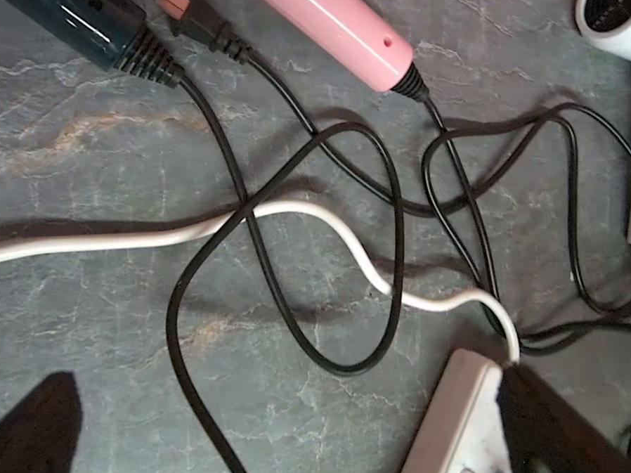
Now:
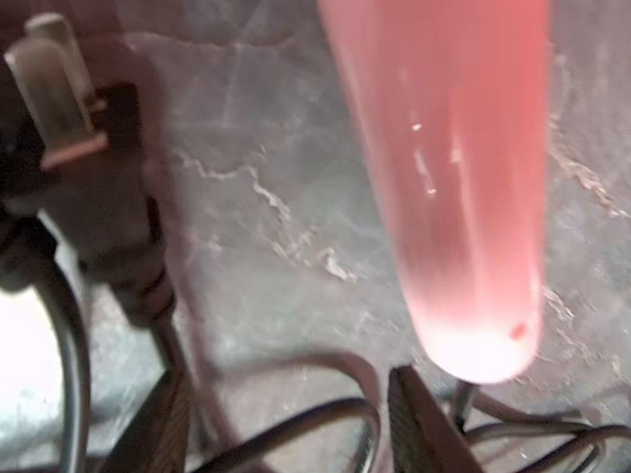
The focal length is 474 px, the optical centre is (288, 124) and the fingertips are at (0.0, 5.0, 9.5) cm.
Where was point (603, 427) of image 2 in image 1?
[551, 110]
